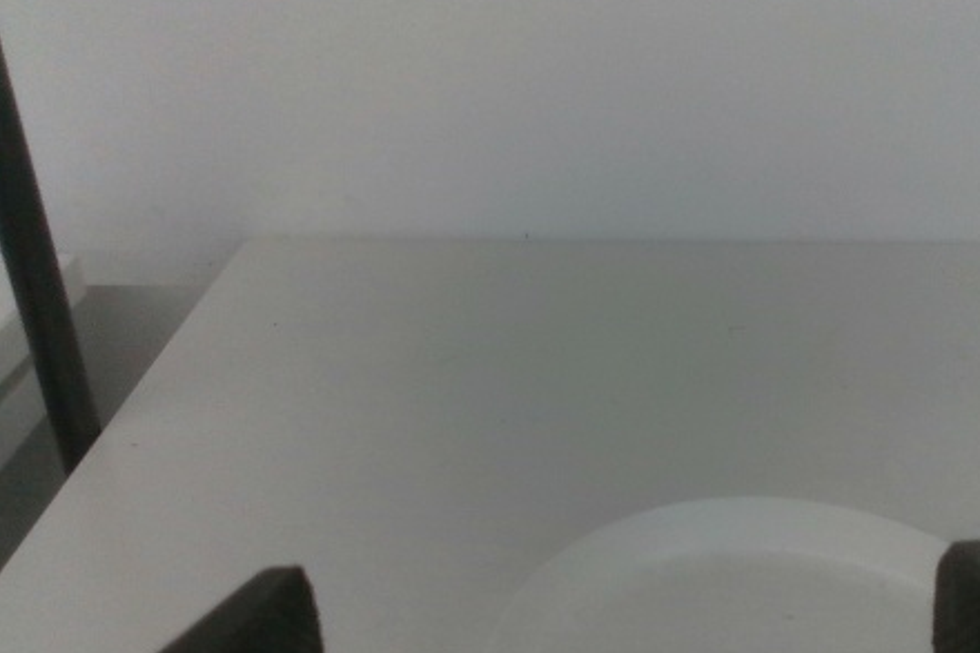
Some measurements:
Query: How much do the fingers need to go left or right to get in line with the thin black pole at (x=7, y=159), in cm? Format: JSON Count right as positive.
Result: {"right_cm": -23}
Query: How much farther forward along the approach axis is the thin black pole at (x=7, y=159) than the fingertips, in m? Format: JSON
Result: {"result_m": 0.29}
